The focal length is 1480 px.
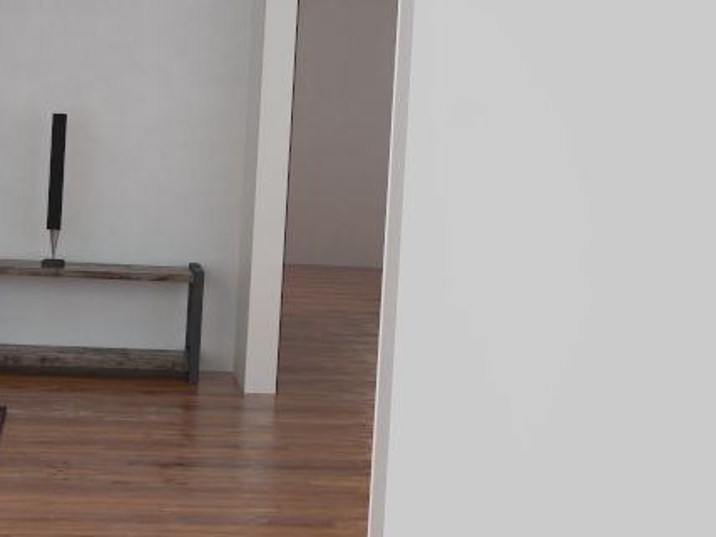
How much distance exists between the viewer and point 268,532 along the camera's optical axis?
4.34m

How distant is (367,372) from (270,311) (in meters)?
0.94

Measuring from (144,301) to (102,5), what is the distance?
1397 millimetres

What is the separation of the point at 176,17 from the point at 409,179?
5012mm

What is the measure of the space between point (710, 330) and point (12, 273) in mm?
4806

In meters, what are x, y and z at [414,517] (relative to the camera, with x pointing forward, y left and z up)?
(2.07, -0.08, -0.34)

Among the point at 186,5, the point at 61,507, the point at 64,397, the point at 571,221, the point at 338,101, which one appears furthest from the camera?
the point at 338,101

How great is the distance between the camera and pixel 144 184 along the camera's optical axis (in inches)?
271

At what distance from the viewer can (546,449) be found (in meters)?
2.10

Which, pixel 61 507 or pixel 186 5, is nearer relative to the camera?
pixel 61 507

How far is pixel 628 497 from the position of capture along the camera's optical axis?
2128 millimetres

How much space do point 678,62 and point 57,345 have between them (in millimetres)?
5202

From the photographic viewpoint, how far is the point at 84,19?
6763 millimetres

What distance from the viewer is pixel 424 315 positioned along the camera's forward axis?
2.05 m

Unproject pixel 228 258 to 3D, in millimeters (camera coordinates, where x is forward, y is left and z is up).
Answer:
(7000, 613, 48)

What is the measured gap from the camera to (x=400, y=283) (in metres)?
2.04

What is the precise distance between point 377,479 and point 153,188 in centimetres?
492

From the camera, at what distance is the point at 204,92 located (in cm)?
690

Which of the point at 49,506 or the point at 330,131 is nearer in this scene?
the point at 49,506

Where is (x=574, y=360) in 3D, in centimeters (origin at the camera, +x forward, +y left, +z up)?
(209, -30, -13)

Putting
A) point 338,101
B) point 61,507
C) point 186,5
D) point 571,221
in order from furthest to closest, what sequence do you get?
point 338,101, point 186,5, point 61,507, point 571,221

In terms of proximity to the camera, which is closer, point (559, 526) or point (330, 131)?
point (559, 526)

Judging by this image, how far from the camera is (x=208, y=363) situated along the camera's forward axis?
277 inches
